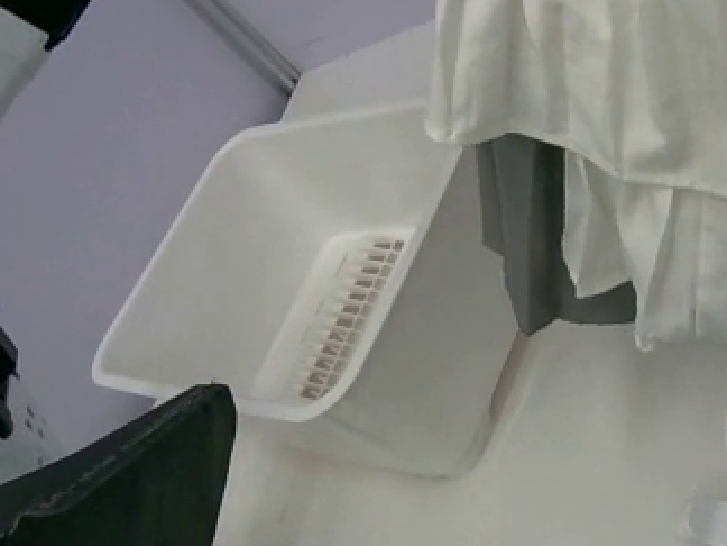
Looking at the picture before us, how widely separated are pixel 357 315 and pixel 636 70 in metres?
0.542

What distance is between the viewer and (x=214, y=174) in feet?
2.914

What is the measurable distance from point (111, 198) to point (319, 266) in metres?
0.296

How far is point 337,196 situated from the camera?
891 mm

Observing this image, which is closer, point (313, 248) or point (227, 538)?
point (227, 538)

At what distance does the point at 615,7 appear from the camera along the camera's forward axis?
30.9cm

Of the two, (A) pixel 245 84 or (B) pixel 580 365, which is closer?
(B) pixel 580 365

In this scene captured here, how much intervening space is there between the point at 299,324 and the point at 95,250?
0.294 m

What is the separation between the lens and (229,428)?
154 mm

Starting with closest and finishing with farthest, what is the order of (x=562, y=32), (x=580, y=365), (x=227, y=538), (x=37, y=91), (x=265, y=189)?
(x=562, y=32), (x=580, y=365), (x=227, y=538), (x=265, y=189), (x=37, y=91)

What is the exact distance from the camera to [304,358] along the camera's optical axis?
86.2 centimetres

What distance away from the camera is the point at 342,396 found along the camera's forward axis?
560mm

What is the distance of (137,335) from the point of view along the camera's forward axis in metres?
0.852

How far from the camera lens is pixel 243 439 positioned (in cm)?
89.5

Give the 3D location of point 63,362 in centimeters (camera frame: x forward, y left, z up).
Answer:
(100.8, 32.2, -9.8)

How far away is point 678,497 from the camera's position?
1.789ft

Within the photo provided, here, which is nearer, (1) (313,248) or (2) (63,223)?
(1) (313,248)

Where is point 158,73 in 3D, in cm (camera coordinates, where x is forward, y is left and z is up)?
(115.2, 25.4, 25.0)

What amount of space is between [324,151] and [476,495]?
0.345 meters

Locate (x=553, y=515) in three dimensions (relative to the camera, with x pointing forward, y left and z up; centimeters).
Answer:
(60.2, -13.3, -17.0)

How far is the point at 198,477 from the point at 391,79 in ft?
3.339

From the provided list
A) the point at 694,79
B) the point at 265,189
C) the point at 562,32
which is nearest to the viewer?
the point at 694,79

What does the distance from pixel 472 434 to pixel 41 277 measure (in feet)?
1.813
